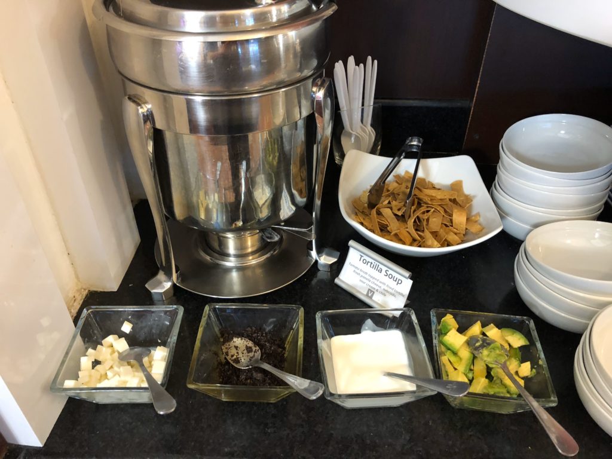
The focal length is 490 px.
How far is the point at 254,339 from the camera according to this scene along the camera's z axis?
601 millimetres

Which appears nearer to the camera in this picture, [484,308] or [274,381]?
[274,381]

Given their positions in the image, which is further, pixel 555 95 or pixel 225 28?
pixel 555 95

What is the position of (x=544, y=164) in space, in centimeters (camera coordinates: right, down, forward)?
(39, -11, 81)

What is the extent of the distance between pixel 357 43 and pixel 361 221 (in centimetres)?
36

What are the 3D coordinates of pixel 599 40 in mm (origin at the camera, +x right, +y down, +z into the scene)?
(310, -200, 520)

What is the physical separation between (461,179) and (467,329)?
0.29 meters

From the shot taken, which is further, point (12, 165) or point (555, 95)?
point (555, 95)

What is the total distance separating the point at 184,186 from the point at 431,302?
14.6 inches

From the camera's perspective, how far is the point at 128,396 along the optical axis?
541 millimetres

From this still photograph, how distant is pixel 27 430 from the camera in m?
0.50

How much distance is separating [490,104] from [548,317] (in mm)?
446

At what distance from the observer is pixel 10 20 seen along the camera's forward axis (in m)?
0.48

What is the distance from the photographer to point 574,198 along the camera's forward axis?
72cm

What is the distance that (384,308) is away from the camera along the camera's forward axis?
2.16 ft

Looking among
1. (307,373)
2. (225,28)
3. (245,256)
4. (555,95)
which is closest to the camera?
(225,28)

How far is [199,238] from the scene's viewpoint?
783mm

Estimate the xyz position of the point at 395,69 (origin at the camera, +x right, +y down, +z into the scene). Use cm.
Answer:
(17, -30, 91)

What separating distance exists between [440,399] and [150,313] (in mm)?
368

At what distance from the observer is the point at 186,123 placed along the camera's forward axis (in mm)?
526

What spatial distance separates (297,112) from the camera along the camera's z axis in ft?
1.83

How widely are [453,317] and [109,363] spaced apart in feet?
1.38

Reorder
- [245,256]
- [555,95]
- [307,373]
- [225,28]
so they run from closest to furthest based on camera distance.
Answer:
1. [225,28]
2. [307,373]
3. [245,256]
4. [555,95]
